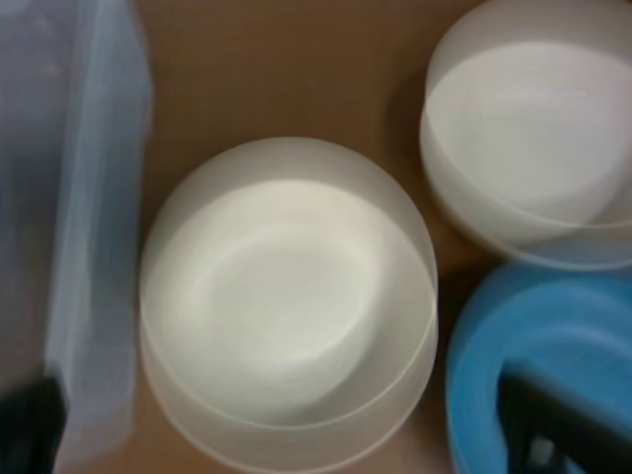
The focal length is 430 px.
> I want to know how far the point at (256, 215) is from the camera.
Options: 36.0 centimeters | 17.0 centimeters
36.0 centimeters
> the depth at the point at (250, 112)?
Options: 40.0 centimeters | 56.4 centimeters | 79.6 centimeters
40.0 centimeters
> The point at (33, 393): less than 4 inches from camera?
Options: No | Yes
Yes
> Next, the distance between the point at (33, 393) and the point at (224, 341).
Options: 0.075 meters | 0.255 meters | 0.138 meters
0.255 meters
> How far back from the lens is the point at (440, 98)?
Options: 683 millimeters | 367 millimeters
367 millimeters
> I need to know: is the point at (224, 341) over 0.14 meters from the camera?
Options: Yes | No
Yes
